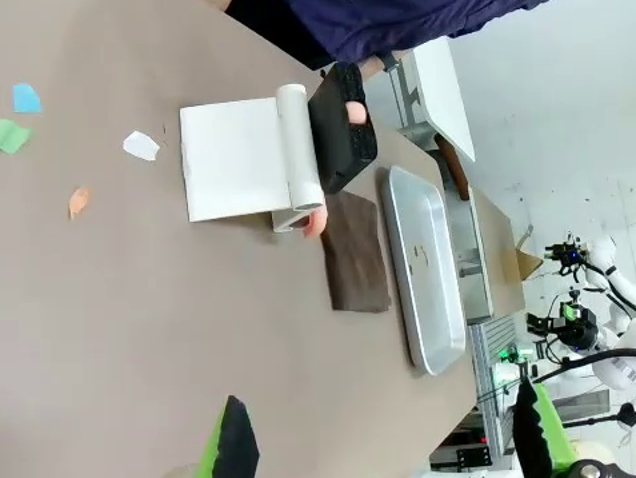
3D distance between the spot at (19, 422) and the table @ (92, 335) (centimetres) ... 7.8
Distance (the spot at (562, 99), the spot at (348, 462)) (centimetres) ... 403.1
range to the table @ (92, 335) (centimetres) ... 28.8
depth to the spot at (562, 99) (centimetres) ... 366.1
